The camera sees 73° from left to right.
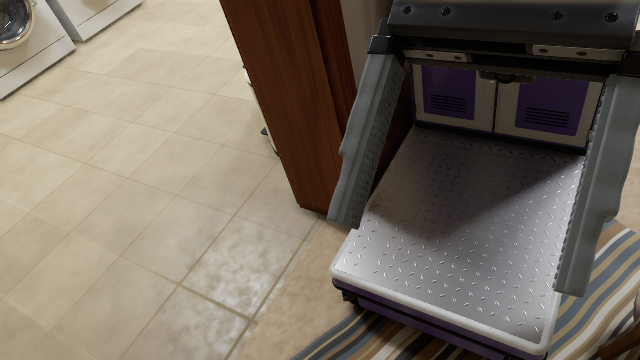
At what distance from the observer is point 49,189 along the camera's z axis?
6.342 feet

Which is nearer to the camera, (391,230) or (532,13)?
(532,13)

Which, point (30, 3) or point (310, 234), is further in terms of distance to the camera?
point (30, 3)

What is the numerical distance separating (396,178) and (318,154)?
0.239 metres

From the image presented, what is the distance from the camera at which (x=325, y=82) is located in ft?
3.384

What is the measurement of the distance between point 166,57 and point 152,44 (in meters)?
0.268

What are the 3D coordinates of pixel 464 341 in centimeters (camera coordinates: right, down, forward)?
(33.3, 37.2, 100.2)

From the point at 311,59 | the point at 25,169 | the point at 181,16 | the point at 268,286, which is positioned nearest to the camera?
the point at 311,59

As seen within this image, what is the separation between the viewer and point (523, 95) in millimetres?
1129

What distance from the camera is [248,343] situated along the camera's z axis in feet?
4.004

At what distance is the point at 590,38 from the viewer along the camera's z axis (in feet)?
0.616

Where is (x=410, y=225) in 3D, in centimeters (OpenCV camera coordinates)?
(23.8, 12.0, 114.6)

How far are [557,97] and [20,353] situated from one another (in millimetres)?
1725

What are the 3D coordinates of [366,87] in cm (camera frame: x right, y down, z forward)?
(2.6, -5.1, 24.2)

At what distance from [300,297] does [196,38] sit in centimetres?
200.6

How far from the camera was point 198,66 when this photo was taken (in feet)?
8.007

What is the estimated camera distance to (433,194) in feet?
3.943

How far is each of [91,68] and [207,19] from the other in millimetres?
792

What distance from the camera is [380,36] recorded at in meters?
0.243

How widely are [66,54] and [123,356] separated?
2.434 m

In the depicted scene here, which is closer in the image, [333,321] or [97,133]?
[333,321]

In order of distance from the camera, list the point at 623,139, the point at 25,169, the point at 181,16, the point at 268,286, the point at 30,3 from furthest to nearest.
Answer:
the point at 181,16 > the point at 30,3 > the point at 25,169 > the point at 268,286 > the point at 623,139

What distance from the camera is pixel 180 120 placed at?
2.094 m
